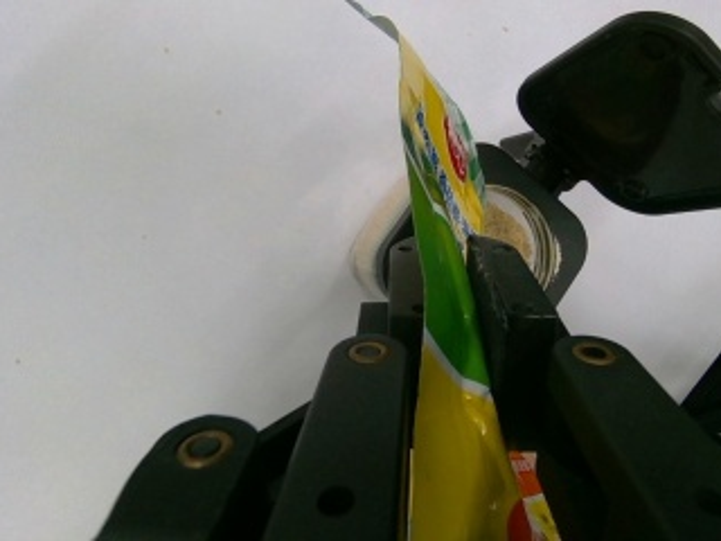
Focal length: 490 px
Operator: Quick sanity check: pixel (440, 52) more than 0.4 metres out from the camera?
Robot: No.
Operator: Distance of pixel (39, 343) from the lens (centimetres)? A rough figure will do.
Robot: Approx. 24 centimetres.
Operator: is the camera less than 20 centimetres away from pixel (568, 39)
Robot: No.
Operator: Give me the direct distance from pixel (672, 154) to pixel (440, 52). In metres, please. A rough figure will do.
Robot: Approx. 0.15 metres.
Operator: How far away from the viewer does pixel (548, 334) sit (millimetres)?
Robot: Approx. 79 millimetres.
